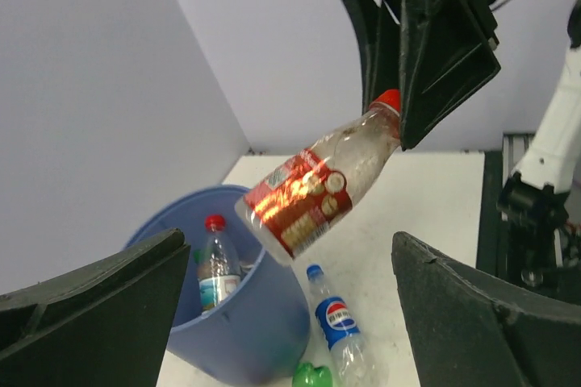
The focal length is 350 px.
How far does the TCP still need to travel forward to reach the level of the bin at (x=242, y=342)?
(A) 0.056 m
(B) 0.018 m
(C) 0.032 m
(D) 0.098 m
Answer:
A
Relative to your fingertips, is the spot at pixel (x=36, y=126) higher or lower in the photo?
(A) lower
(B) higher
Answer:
B
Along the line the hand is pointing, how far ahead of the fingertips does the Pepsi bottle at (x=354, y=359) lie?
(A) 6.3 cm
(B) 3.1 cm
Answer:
A
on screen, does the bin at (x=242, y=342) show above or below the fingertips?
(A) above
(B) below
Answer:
B
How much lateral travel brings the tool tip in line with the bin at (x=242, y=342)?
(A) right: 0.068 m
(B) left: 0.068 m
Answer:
B
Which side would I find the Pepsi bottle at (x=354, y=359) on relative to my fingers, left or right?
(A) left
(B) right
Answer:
B
